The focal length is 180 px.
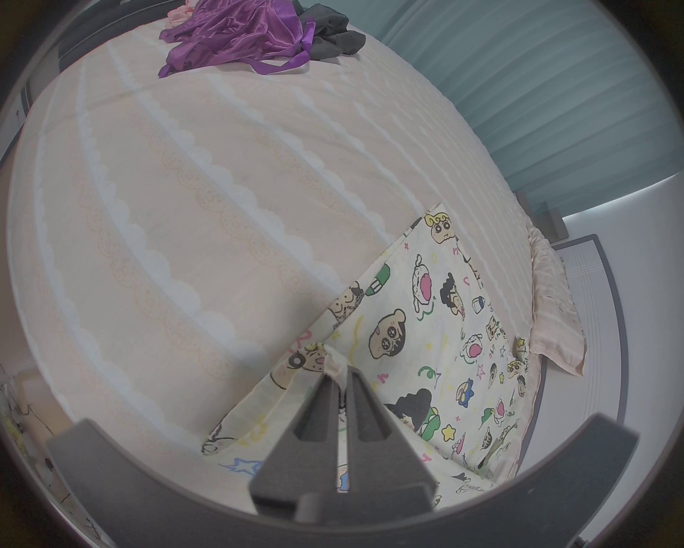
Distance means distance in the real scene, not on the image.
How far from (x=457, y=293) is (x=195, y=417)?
0.29 metres

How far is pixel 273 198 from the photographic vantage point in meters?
0.13

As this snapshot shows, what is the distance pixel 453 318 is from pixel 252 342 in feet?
0.71

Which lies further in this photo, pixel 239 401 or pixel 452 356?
pixel 452 356

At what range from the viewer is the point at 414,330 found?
6.63 inches

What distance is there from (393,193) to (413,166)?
0.09 meters

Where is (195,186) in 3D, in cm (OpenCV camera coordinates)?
(-10.8, -6.6, 10.7)

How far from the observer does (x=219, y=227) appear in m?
0.11

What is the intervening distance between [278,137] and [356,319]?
0.18m

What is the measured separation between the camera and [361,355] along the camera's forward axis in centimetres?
13.3

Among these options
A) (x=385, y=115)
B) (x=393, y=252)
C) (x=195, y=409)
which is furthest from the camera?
(x=385, y=115)

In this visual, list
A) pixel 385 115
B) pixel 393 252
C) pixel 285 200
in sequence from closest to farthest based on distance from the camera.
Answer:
pixel 285 200
pixel 393 252
pixel 385 115

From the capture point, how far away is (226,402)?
91 millimetres

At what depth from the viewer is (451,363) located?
18.9 centimetres

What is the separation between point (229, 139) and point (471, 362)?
0.38 m

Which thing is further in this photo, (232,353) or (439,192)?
(439,192)

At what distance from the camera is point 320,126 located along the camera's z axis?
0.17m

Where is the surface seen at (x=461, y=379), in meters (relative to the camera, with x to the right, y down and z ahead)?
(0.158, 0.138, 0.194)

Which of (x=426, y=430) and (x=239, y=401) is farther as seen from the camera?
(x=426, y=430)

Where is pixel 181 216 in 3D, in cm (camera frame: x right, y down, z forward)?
(-11.1, -4.0, 10.0)

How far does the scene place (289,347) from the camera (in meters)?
0.12

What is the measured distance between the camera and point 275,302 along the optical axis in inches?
4.77

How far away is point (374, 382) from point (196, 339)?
131 millimetres
